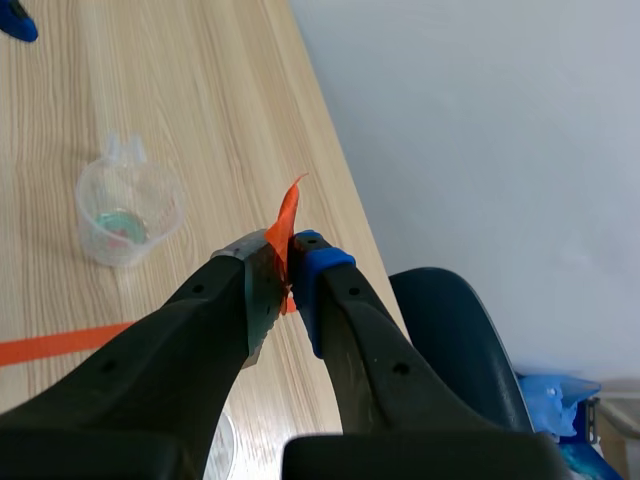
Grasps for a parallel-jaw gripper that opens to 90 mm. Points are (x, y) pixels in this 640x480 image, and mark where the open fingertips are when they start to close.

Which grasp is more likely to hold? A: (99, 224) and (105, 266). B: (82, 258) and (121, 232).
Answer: B

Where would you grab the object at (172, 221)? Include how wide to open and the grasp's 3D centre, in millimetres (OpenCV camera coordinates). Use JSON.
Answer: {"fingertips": [[137, 228], [167, 269]], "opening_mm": 49, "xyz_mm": [-165, 11, 372]}

